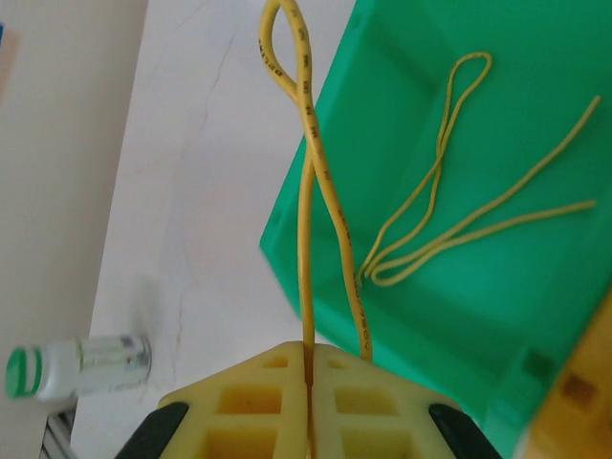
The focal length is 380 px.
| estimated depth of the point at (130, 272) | 16.6 inches |
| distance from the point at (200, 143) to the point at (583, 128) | 11.9 inches |
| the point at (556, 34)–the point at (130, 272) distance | 16.6 inches |
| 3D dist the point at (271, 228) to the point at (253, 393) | 4.1 inches |
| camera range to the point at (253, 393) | 2.8 inches |
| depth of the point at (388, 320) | 7.6 inches |
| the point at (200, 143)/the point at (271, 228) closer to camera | the point at (271, 228) |
